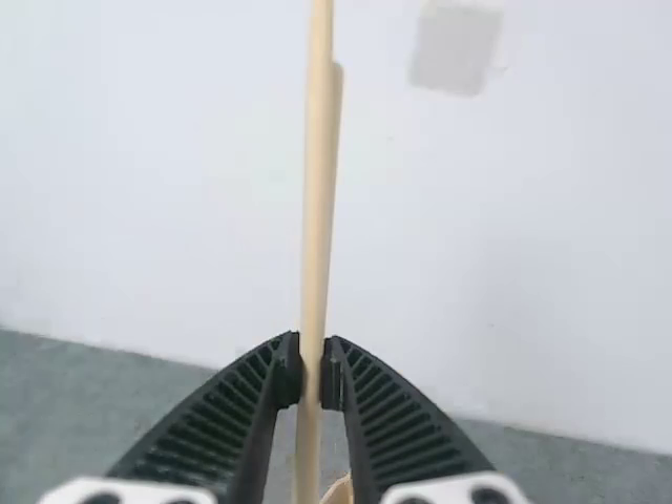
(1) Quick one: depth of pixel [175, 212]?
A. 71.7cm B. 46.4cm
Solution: B. 46.4cm
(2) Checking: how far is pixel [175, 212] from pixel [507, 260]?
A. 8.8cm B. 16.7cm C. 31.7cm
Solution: C. 31.7cm
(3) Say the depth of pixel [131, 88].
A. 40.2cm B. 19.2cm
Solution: A. 40.2cm
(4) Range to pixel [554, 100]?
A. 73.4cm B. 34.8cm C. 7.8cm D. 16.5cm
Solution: B. 34.8cm
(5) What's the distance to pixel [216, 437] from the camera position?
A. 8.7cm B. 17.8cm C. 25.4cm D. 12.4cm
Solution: A. 8.7cm
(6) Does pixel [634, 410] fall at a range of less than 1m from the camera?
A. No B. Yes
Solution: B. Yes
